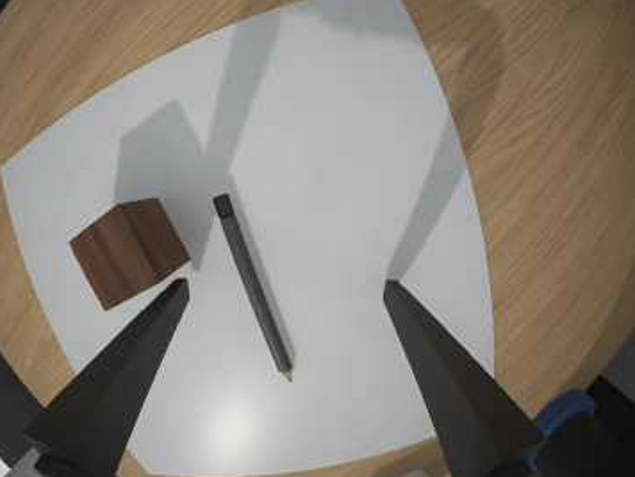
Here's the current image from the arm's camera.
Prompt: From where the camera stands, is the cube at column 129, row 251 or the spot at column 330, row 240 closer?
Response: the cube at column 129, row 251

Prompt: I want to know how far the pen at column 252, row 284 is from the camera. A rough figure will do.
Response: around 6 inches

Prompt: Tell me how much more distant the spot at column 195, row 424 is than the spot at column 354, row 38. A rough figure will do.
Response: around 2 inches

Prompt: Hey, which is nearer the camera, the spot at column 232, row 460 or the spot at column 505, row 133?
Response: the spot at column 505, row 133

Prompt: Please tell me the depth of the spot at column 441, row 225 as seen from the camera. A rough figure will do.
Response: around 6 inches

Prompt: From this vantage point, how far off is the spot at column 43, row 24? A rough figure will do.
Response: around 5 inches

